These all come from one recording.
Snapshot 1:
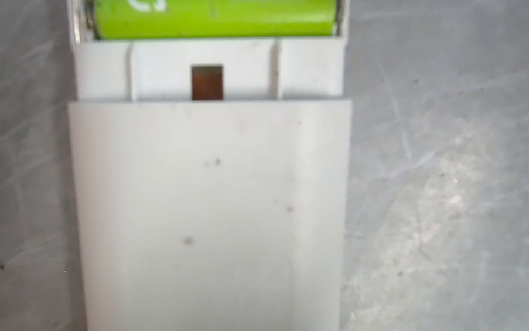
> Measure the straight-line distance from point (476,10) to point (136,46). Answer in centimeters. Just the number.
6.9
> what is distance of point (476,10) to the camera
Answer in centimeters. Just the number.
8.8
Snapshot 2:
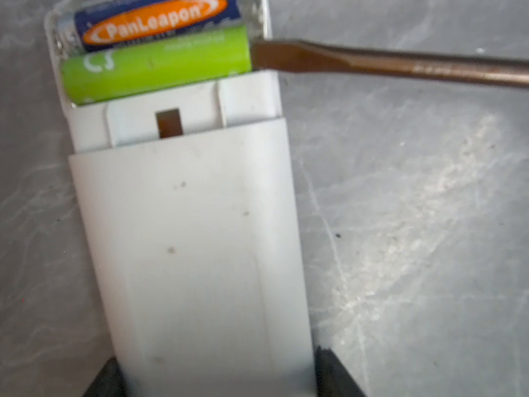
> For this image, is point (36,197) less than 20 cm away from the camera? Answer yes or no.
yes
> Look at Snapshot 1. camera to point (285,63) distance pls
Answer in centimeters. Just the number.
7.2
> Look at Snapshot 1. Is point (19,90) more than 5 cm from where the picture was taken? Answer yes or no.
yes
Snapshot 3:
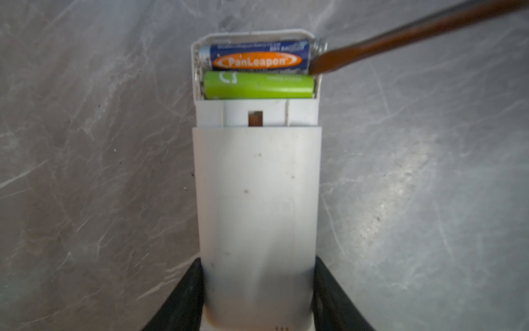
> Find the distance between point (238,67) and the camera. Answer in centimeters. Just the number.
7.2
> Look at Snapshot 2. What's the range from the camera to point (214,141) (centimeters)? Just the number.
7.1
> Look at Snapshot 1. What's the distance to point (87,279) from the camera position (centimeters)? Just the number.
7.7
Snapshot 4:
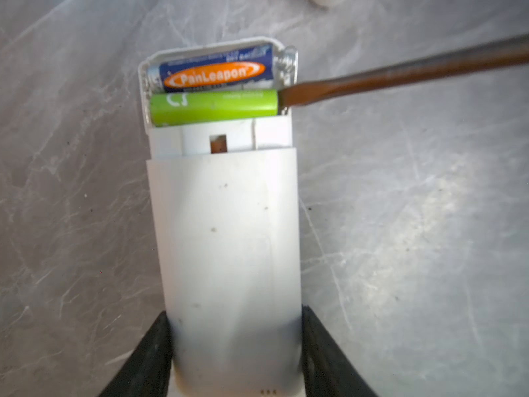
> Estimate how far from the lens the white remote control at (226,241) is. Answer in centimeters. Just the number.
7.6
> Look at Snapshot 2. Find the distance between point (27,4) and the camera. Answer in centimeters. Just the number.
7.8
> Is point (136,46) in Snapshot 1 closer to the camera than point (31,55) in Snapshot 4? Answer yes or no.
yes
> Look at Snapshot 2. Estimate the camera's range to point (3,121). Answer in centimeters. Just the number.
8.4
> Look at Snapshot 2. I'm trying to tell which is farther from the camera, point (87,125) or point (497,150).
point (497,150)
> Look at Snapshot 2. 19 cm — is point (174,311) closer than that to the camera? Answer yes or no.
yes
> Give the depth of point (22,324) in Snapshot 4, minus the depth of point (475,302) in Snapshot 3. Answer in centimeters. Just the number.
5.4
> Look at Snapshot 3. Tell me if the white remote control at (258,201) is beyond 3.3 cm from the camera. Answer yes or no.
yes
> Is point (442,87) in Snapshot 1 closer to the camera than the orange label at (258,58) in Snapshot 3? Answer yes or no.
no
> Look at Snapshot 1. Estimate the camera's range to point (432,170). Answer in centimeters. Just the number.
9.3
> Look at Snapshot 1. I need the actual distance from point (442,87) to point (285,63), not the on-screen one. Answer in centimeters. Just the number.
3.8
